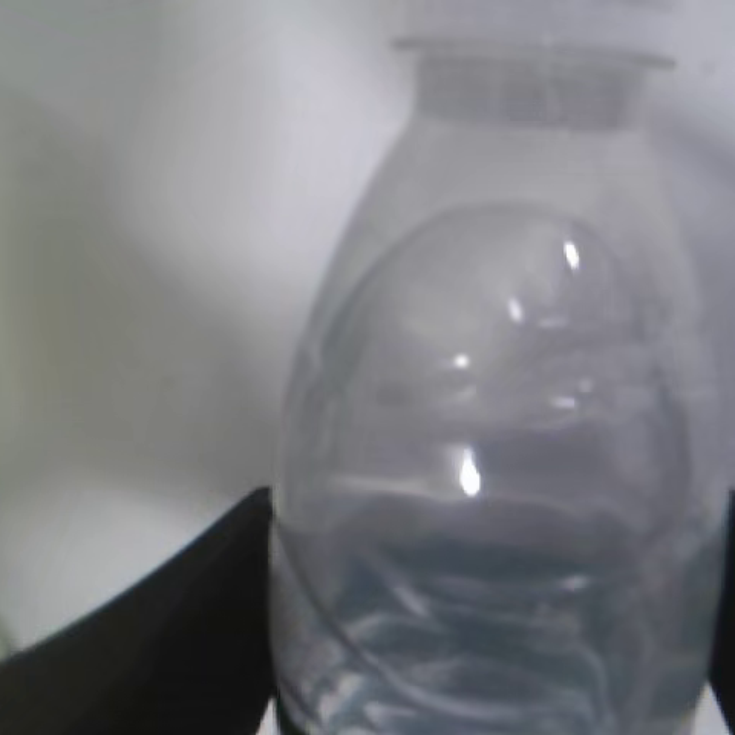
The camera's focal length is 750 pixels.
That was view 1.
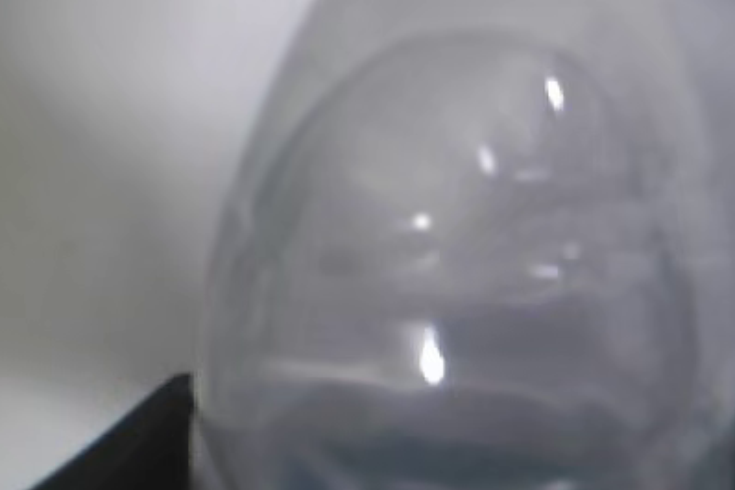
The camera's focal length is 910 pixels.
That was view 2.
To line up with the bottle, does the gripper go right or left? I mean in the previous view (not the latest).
Right.
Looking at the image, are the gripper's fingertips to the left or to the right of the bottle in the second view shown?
Left.
